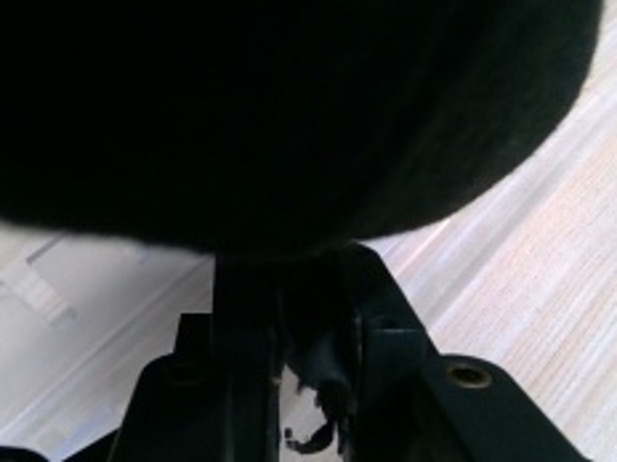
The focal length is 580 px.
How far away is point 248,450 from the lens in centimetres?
7.9

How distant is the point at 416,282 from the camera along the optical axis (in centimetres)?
25.6

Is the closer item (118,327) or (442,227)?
(118,327)

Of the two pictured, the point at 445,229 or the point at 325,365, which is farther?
the point at 445,229

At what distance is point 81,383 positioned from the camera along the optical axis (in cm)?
23.2

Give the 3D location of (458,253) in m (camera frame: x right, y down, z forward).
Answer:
(0.065, 0.010, 0.264)

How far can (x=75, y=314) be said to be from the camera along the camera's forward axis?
0.235 meters

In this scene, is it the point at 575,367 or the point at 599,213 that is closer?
the point at 575,367

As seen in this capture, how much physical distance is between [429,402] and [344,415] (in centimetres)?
1.6

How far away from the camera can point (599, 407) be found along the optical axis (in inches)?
8.62

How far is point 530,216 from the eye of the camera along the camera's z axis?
0.897ft

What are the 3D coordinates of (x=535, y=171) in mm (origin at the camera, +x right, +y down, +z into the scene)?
(107, -28, 289)

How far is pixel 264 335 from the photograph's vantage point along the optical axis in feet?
0.257

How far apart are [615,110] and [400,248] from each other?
13.9cm

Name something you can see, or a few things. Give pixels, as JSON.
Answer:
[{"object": "cap", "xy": [134, 70]}]

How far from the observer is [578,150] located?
0.296m

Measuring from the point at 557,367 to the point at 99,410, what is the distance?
0.593 feet
